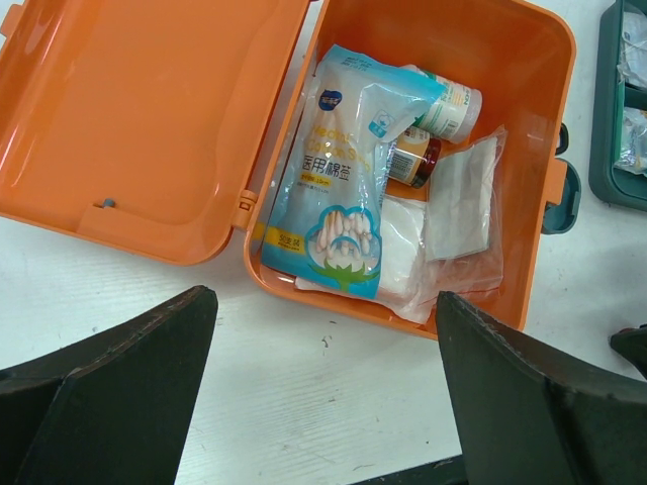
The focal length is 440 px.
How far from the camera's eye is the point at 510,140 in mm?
304

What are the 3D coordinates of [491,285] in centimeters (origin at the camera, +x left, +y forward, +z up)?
(-10.3, 26.3, -2.6)

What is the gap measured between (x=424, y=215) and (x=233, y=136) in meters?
0.177

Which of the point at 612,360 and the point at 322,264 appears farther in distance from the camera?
the point at 612,360

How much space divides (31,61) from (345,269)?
0.227m

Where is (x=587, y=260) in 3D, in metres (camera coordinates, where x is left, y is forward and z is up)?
(-0.239, 0.383, -0.016)

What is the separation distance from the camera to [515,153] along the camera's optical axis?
0.953ft

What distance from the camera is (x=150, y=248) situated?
0.226 meters

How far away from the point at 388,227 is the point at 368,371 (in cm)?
11.4

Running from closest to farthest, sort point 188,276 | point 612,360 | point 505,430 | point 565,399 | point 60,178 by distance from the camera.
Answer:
point 565,399 → point 505,430 → point 60,178 → point 188,276 → point 612,360

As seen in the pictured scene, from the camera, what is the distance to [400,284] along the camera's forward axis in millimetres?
344

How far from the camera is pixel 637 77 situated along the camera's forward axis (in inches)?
15.64

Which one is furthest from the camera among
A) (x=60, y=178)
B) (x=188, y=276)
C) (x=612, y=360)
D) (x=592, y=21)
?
(x=592, y=21)

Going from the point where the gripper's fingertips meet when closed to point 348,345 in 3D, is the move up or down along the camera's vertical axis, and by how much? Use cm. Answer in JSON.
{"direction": "down", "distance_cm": 6.1}

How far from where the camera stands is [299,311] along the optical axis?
1.107ft

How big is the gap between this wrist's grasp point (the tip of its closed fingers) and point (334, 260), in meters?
0.161

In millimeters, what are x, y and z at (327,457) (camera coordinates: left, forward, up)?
(-3, 324, -161)

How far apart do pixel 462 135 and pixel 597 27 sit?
0.225 meters

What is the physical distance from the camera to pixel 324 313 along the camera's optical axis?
0.340 meters

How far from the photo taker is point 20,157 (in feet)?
0.830

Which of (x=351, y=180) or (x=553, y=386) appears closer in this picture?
(x=553, y=386)

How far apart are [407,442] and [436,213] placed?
0.587 ft

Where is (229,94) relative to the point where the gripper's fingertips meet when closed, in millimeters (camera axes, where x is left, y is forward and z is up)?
(53, 102, 103)

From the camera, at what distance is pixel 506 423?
3.30 inches

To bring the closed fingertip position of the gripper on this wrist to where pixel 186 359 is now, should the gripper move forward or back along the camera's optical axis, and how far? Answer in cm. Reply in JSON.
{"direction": "back", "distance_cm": 2.4}

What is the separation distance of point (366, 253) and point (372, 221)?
0.88 inches

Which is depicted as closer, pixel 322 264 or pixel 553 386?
pixel 553 386
